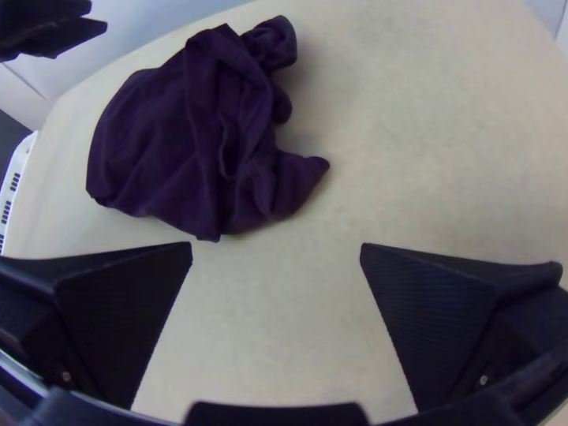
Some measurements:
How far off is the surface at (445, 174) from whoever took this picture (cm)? Approx. 18.9cm.
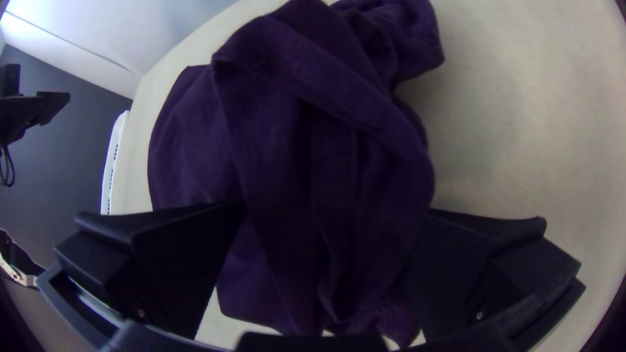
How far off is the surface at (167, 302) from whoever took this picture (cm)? Approx. 4.6cm.
